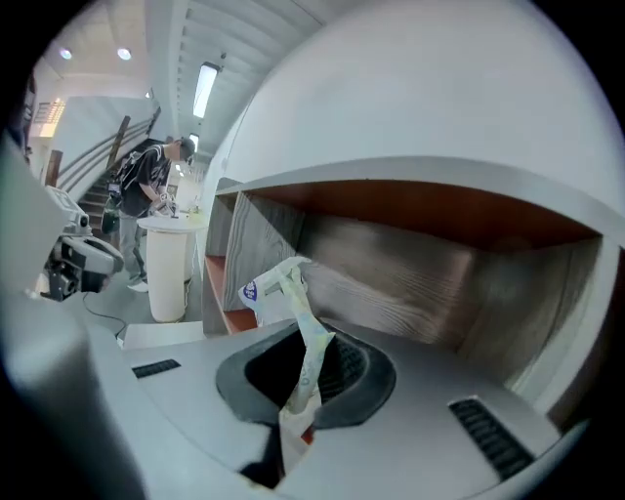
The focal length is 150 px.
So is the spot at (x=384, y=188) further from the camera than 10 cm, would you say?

nope

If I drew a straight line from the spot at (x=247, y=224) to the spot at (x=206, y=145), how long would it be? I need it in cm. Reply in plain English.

Just about 454.7 cm.

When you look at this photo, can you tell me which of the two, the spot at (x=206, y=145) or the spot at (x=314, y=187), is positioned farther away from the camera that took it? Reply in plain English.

Farther: the spot at (x=206, y=145)

